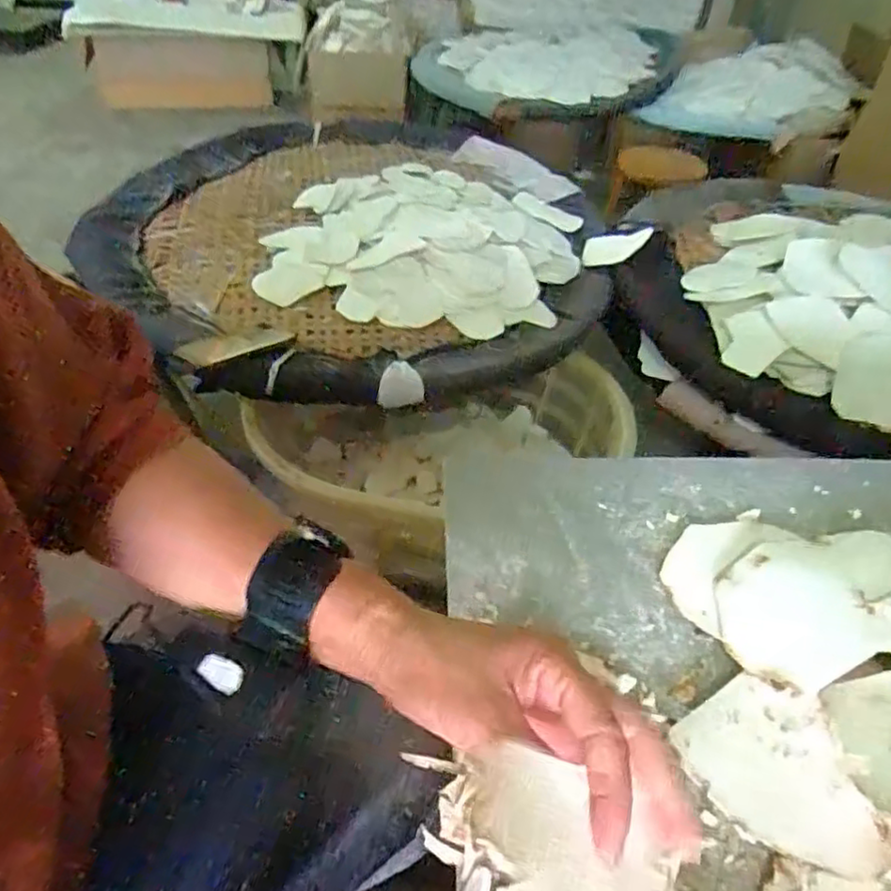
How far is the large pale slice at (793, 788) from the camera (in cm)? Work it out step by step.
Endpoints: (718, 689), (868, 879)
True size ~ 13.1 cm
Size in the image = sqrt((868 - 718)**2 + (879 - 689)**2) = 242 px
Focal length ~ 660 px
Depth = focal length * true size / size in the image = 660 * 13.1 / 242 = 35.7 cm
